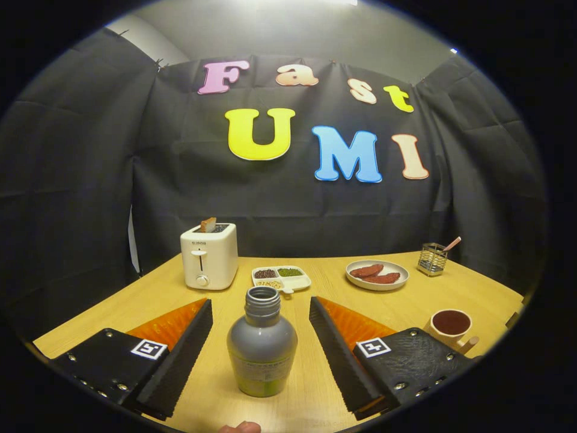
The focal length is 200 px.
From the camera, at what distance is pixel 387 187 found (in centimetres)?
85.1

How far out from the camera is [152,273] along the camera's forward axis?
1.513 ft

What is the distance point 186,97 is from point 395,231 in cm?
128.5

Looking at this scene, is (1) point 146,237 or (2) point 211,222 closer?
(2) point 211,222

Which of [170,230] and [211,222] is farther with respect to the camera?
[170,230]

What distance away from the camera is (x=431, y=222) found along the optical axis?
0.88 meters

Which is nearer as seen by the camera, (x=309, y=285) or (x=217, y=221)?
(x=309, y=285)

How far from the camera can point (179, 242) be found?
0.76 metres

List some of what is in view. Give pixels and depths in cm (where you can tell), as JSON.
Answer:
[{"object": "wire holder", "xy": [432, 258]}, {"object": "cup", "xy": [451, 326]}, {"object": "table", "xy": [400, 300], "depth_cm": 37.7}, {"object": "toaster", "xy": [208, 255], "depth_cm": 41.7}, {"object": "bottle", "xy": [262, 352], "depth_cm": 11.5}, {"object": "slice", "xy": [208, 224], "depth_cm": 49.4}]

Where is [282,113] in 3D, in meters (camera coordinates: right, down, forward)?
(-0.010, -0.547, 0.798)

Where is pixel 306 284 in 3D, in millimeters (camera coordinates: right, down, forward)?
(51, 203, 491)

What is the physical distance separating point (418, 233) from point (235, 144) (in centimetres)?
101.9

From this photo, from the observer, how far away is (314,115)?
0.82 metres

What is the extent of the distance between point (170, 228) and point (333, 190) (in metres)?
0.73

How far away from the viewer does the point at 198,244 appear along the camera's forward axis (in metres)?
0.41

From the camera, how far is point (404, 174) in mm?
863

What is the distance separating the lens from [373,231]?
2.774 ft

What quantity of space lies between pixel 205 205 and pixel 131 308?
1.867ft
